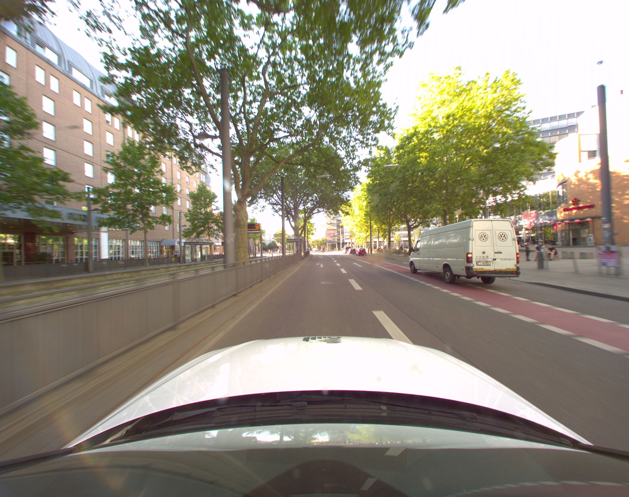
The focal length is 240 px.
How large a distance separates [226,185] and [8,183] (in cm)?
3059

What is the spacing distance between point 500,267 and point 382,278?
4.85m

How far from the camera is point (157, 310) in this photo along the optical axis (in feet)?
11.5

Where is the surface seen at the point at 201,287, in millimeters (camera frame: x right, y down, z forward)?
(-2395, 815, 4810)

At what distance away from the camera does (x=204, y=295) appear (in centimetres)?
490

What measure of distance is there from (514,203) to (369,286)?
2556 cm

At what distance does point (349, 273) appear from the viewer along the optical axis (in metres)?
14.4

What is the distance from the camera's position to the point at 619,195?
28406mm

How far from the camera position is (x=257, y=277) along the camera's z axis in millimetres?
8880

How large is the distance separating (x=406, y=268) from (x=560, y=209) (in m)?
35.0

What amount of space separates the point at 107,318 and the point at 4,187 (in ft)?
109

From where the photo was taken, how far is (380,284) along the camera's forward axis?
9.99 m

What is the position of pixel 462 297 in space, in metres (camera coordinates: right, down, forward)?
(4.39, 1.53, 7.20)

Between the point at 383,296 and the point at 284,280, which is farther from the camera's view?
the point at 284,280

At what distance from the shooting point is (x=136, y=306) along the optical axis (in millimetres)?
3074

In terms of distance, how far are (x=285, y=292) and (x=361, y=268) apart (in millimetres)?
10325

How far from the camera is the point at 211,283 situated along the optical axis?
17.1ft

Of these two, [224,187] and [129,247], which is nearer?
[224,187]

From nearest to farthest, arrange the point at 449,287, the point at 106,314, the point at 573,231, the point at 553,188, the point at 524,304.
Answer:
1. the point at 106,314
2. the point at 524,304
3. the point at 449,287
4. the point at 573,231
5. the point at 553,188

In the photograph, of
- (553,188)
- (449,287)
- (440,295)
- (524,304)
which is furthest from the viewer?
(553,188)

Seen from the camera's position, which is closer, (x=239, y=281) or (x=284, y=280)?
(x=239, y=281)

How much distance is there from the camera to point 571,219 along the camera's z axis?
32.5 meters

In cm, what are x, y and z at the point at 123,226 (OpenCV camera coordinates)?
(-1864, -192, 2241)
